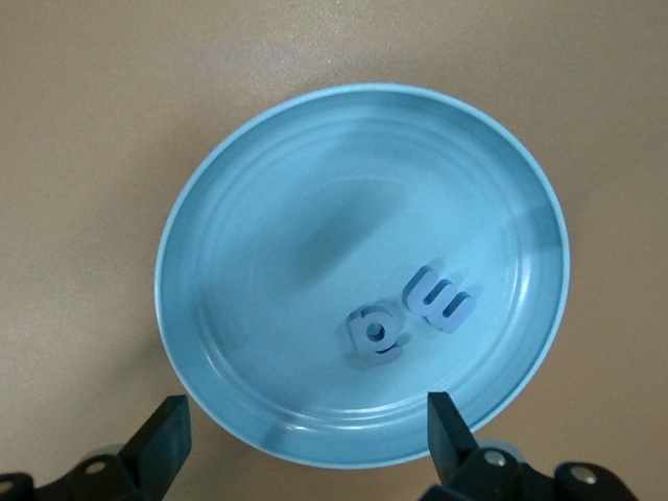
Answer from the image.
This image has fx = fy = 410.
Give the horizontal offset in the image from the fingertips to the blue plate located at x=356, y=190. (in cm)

right by 2.1

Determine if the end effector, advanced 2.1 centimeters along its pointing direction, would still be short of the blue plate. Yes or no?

Yes

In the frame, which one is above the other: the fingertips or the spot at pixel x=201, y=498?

The fingertips

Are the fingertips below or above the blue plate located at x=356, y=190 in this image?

Below

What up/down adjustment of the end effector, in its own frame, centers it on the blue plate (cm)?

up by 8.5

